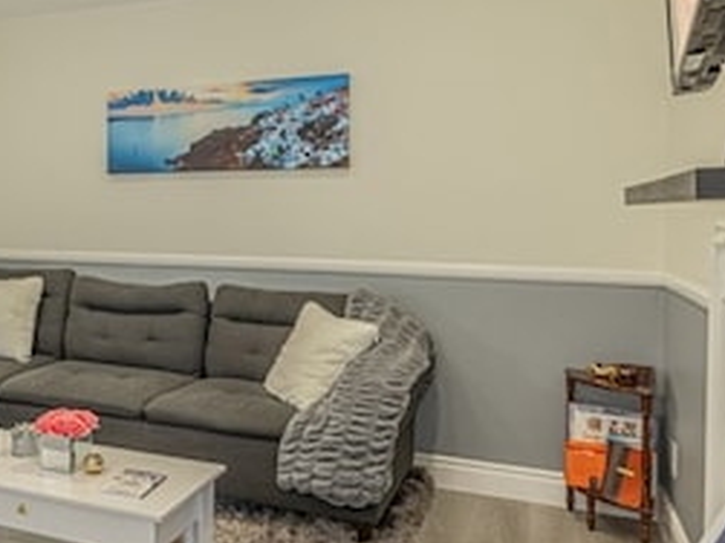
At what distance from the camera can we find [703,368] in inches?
115

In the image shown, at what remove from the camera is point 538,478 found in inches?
152

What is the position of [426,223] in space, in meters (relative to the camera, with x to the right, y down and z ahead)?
(0.25, -0.23, 3.95)

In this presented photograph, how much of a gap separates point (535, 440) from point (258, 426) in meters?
1.33

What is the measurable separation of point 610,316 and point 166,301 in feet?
6.49

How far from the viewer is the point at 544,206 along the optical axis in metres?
3.84

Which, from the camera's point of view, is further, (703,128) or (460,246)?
(460,246)

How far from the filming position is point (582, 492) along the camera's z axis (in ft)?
11.6

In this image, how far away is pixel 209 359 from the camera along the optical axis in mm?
3853

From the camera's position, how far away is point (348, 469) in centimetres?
303

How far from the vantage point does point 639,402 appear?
3.47 metres

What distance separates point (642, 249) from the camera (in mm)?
3755

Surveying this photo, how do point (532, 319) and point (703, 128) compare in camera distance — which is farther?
point (532, 319)

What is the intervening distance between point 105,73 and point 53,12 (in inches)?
20.1

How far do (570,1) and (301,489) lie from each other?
2360 millimetres

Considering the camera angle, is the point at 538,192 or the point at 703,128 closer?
the point at 703,128

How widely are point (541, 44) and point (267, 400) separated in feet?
6.44

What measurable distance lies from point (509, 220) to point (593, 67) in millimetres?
731

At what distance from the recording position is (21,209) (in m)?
4.44

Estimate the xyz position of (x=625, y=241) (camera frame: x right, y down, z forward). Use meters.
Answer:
(1.03, -0.14, 3.77)

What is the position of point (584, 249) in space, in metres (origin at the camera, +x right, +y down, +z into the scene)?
(0.88, -0.11, 3.80)
